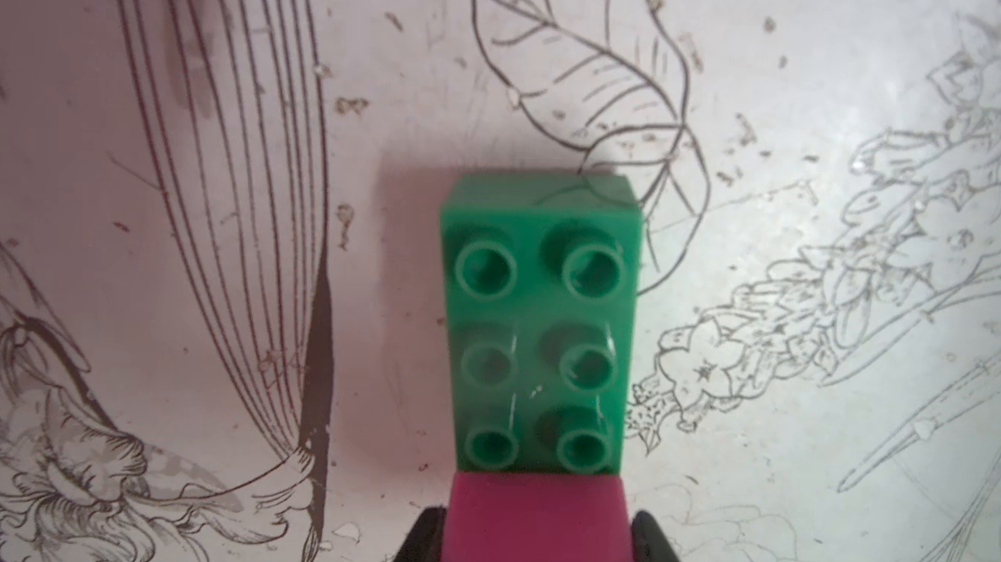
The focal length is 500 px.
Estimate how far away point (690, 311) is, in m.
0.11
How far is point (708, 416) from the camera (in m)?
0.12
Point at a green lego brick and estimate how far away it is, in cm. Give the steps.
Pixel: (539, 232)
Opposite edges: (447, 319), (633, 325)
Span in the image = sqrt((633 - 447)^2 + (325 - 319)^2) = 186 px
True span: about 3.1 cm
Depth = focal length * true span / span in the image = 500 * 3.1 / 186 = 8.3 cm
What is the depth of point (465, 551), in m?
0.08
